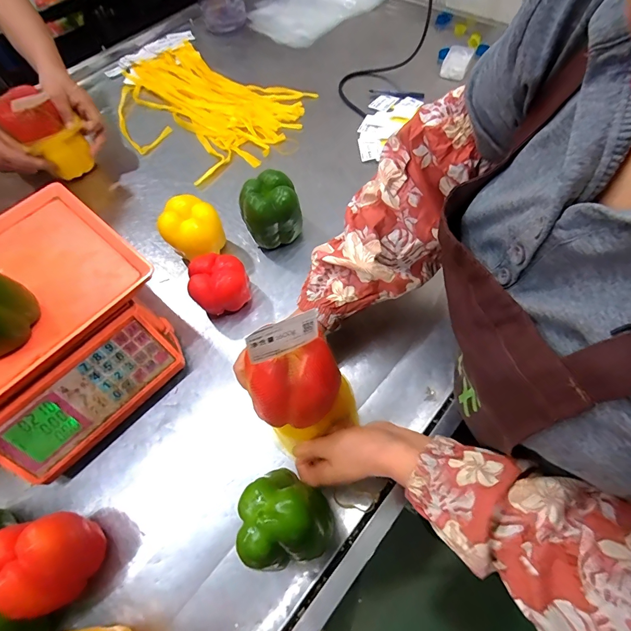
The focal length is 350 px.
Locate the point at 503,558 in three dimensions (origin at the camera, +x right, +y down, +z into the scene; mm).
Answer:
(146, 189, 275)

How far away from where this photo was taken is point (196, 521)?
39.6cm

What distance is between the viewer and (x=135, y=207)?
0.632 m

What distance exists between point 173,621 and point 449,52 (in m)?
1.033

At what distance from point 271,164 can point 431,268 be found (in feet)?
1.286

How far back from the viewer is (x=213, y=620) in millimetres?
353

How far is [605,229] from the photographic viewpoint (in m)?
0.166

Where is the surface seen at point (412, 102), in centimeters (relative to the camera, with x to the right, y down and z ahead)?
(19.4, -42.9, 71.3)

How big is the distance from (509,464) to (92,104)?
0.803m

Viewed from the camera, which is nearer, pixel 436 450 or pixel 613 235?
pixel 613 235

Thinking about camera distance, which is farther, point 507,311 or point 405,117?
point 405,117

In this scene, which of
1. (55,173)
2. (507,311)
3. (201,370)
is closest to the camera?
(507,311)

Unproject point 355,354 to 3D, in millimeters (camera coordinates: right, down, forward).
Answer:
(54, 54, 483)

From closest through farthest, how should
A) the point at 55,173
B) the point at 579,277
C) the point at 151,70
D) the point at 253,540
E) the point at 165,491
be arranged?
the point at 579,277, the point at 253,540, the point at 165,491, the point at 55,173, the point at 151,70

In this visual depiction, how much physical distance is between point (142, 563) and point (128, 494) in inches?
2.94

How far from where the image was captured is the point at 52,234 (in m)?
0.453

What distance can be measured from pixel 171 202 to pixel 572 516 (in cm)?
55.6

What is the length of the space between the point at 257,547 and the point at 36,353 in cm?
30.0

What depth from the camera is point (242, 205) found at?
519mm

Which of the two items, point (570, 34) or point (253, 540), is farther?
point (253, 540)

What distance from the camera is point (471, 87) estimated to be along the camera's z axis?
0.971ft

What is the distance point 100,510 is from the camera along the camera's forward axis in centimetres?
40.9

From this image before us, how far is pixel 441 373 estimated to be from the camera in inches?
17.95
